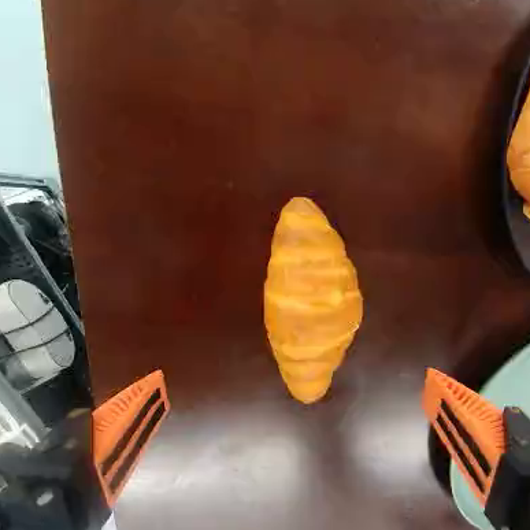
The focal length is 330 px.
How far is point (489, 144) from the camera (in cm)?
24.6
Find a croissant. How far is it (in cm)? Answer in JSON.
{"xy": [311, 286], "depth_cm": 20.4}
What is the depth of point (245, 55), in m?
0.20
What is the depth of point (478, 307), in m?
0.29
